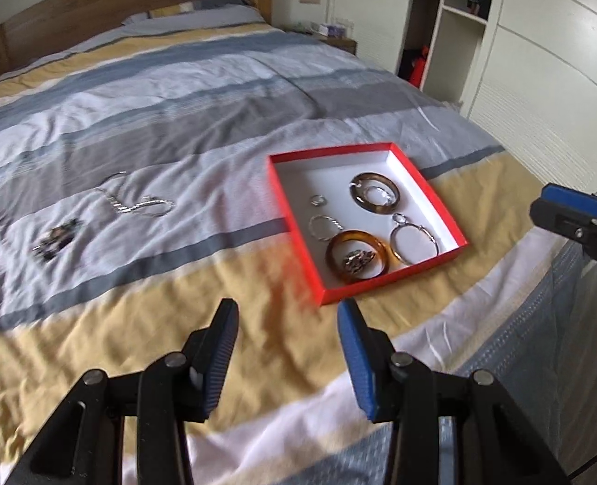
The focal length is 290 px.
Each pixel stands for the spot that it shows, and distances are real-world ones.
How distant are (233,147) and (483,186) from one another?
1.449 ft

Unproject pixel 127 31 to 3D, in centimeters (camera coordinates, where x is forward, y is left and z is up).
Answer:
(93.1, 84.2, 104.3)

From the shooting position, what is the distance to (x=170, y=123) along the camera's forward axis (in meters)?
0.477

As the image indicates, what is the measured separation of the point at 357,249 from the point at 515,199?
0.357 m

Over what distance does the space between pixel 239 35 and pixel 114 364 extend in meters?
1.318

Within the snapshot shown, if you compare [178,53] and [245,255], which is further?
[178,53]

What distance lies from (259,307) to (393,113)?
50.4 centimetres

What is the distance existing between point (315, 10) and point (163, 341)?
7.414 ft

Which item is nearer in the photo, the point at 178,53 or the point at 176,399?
the point at 176,399

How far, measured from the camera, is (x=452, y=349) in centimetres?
25.0

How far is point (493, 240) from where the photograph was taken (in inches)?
14.02

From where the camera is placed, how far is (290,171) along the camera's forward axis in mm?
395

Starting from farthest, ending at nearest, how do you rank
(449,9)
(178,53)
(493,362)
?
(449,9) → (178,53) → (493,362)

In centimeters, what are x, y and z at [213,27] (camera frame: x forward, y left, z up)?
(110.1, 42.6, 109.1)

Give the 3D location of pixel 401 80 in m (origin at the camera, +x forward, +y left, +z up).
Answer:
(0.709, -0.311, 0.478)

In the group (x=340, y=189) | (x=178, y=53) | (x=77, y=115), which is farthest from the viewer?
(x=178, y=53)

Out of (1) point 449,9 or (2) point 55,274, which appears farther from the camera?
(1) point 449,9

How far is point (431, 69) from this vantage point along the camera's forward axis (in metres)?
1.277

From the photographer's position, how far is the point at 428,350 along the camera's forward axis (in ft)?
0.806

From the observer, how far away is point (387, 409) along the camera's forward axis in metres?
0.063

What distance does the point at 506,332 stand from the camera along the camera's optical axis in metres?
0.262

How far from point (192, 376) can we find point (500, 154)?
0.694m

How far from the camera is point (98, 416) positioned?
0.160ft
